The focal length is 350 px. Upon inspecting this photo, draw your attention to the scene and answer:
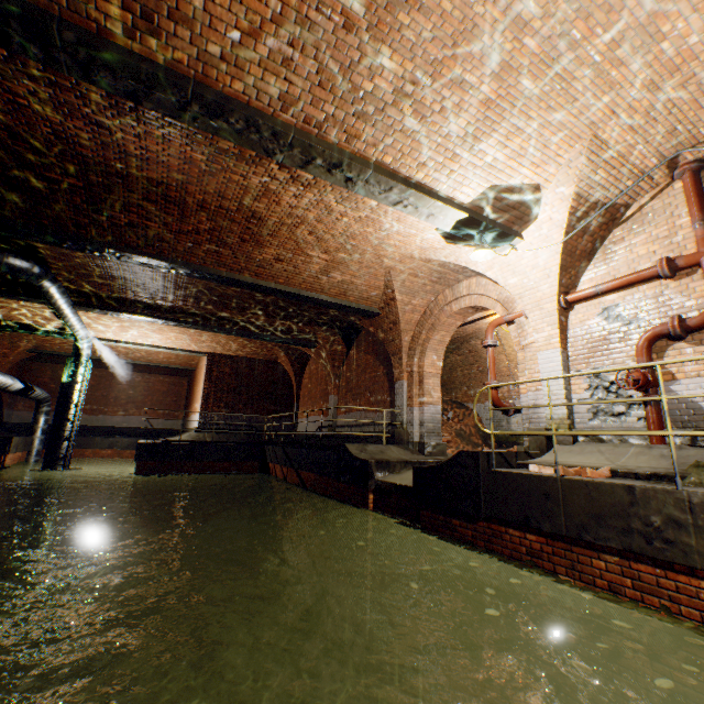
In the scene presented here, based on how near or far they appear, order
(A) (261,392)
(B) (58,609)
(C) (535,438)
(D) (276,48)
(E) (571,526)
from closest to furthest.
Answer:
(D) (276,48)
(E) (571,526)
(C) (535,438)
(B) (58,609)
(A) (261,392)

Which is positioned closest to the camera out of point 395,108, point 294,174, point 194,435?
point 395,108

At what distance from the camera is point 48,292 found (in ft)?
32.2

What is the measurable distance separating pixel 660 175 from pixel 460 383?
36.5ft

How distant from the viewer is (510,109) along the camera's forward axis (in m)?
4.71

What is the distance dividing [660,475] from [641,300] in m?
3.15

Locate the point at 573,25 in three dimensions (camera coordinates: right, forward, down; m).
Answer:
(2.38, 3.79, -3.51)

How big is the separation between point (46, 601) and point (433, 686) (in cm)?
1280

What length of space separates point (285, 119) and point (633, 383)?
638 centimetres

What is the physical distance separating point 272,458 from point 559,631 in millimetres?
12115

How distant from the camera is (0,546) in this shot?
14.8 m

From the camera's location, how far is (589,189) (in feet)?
19.4

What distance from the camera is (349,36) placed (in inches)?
153

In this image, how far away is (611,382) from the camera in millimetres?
6219

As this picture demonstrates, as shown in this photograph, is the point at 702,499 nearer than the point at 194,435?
Yes

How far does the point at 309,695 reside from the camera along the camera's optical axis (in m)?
7.28

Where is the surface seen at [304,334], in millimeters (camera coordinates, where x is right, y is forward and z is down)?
(-1999, 14703, -712)

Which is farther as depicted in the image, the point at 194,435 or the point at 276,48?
the point at 194,435

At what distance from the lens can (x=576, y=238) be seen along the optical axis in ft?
21.6

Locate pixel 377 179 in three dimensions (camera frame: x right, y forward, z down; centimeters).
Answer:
(40, 545, -267)

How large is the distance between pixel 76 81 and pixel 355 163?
357 centimetres

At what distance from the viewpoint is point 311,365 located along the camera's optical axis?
18656 millimetres

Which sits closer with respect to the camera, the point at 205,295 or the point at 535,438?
the point at 535,438
